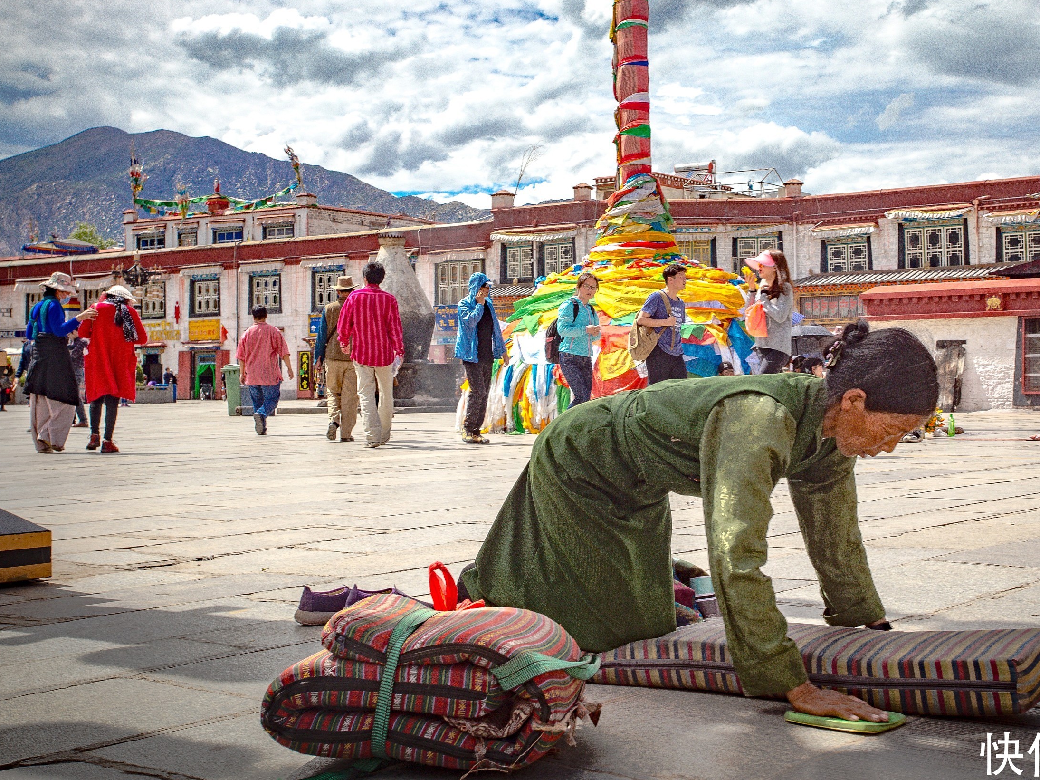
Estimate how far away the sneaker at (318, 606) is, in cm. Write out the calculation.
Edges: (295, 619), (349, 588)
Physical size across the view ~ 16.8 cm
Size in the image = sqrt((349 - 295)**2 + (619 - 588)**2) = 62 px
Focal length ~ 1080 px
Depth = focal length * physical size / size in the image = 1080 * 16.8 / 62 = 292.6 cm
